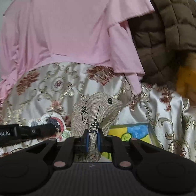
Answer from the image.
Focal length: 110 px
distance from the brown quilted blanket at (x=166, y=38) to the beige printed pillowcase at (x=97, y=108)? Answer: ~37.6 centimetres
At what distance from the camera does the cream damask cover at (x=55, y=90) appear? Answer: Maybe 41.4 centimetres.
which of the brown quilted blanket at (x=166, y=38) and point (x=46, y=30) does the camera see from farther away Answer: It's point (x=46, y=30).
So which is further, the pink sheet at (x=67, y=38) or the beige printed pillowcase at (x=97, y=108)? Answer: The pink sheet lies farther out.
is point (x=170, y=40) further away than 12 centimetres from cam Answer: yes
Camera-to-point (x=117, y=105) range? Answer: That's 16.6 centimetres.
